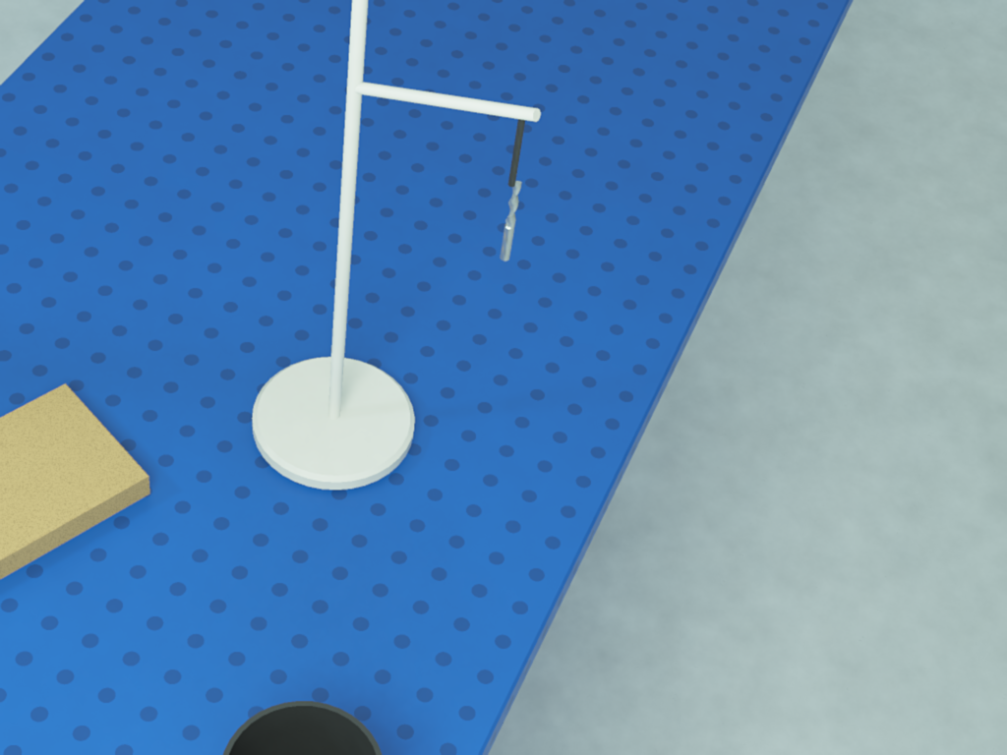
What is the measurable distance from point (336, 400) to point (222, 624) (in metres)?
0.170

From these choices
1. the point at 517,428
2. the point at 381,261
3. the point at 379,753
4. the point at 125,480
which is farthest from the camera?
the point at 381,261

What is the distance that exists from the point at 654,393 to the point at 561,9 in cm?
42.6

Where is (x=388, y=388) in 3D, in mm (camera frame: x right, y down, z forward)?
(-77, 8, 1221)

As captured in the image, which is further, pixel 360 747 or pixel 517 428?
pixel 517 428

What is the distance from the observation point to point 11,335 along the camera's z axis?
123.2 centimetres

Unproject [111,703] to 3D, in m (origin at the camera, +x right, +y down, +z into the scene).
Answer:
(-0.230, 0.191, 1.059)

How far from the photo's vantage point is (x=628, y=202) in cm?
138.7

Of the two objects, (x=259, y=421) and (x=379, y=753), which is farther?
(x=259, y=421)

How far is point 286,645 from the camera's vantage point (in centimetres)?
109.8

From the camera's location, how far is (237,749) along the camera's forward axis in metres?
0.955

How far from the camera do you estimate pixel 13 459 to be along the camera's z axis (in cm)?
114.0

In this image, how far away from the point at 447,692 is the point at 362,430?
7.77 inches

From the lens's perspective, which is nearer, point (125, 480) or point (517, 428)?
point (125, 480)

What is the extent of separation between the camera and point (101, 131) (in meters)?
1.374

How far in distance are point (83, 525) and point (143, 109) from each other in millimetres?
400

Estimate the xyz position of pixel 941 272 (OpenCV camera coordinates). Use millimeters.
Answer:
(553, -132, 2278)

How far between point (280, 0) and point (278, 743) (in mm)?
727

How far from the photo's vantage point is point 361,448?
1185 millimetres

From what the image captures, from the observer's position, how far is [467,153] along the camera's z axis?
4.601 ft

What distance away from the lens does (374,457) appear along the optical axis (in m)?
1.181

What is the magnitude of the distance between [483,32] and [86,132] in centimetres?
34.2

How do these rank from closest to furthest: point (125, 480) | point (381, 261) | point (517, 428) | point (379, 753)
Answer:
point (379, 753) < point (125, 480) < point (517, 428) < point (381, 261)
